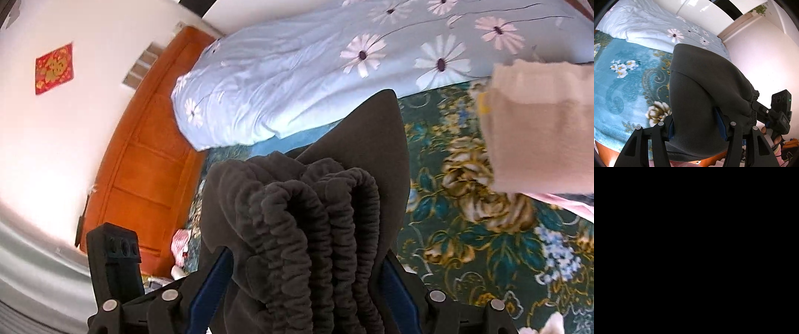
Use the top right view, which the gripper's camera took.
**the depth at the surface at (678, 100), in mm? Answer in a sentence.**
Measured from the camera, the surface at (678, 100) is 101 millimeters away.

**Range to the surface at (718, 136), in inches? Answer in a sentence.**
Measured from the camera, the surface at (718, 136) is 3.9 inches away.

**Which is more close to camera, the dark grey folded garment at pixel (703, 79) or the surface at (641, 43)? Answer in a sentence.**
Looking at the dark grey folded garment at pixel (703, 79) and the surface at (641, 43), the camera sits closer to the dark grey folded garment at pixel (703, 79).

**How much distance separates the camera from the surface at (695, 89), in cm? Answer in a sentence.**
Relative to the camera, the surface at (695, 89) sits at a depth of 10.7 centimeters.

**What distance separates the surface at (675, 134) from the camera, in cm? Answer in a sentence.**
In this image, the depth of the surface at (675, 134) is roughly 8.8 centimeters.

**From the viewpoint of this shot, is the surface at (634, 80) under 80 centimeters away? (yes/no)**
yes

